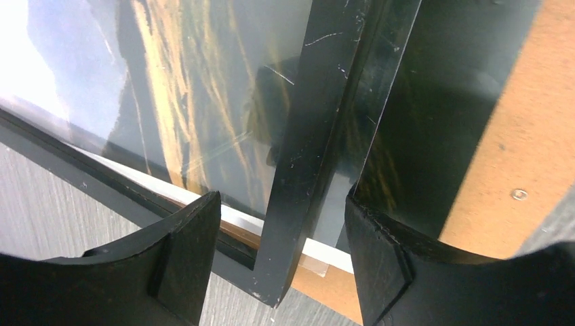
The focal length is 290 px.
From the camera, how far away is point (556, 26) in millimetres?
94

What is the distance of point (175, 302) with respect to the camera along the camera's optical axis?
0.09m

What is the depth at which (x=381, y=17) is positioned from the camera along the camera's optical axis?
4.39 inches

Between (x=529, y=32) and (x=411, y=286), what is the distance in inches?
3.68

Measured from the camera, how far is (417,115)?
0.396 feet

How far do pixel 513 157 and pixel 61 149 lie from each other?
0.30m

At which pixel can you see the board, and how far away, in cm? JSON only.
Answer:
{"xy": [535, 136], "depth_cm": 10.7}

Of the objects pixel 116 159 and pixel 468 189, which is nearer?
pixel 468 189

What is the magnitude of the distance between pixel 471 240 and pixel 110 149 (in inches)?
9.42

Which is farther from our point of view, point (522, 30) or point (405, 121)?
point (405, 121)

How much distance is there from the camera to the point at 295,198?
141 millimetres

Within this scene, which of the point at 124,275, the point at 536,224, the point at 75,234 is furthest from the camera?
the point at 75,234

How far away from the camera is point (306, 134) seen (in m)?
0.13

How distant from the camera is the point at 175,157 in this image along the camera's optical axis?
0.631 ft

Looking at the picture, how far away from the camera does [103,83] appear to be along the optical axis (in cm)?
19.8

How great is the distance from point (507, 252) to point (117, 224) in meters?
0.29

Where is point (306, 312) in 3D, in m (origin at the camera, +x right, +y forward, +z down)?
(0.014, 0.204, 0.103)

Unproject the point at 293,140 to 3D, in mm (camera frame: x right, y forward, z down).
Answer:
(3, 130, -11)
